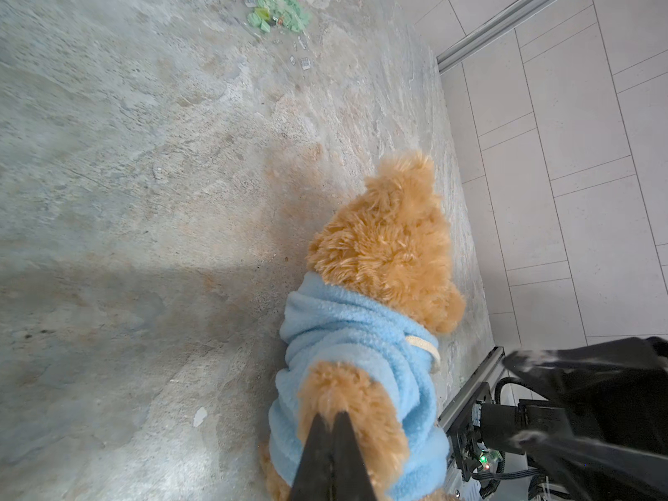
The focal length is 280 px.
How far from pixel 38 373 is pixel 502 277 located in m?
0.819

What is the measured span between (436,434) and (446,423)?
29.5cm

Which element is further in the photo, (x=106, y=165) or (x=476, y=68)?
(x=476, y=68)

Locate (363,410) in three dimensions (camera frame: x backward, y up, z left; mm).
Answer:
(-98, -54, -11)

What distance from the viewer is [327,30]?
1.176ft

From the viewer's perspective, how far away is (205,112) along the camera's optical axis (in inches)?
7.94

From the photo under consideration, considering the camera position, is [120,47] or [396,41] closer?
[120,47]

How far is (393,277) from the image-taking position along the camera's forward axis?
15.6 centimetres

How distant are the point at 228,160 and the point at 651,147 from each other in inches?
31.38

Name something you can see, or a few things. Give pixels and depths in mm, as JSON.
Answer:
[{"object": "fluffy paw", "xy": [347, 398], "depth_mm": 97}]

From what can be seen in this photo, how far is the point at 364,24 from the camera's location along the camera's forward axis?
0.447 metres

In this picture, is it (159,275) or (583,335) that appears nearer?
(159,275)

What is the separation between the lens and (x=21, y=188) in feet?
0.403

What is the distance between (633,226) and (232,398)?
796 millimetres

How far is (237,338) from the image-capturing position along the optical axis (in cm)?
18.3

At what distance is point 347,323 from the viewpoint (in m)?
0.151

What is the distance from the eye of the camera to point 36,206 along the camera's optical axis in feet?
0.409

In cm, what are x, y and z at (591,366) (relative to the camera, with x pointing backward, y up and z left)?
(-17.9, -7.0, -16.6)
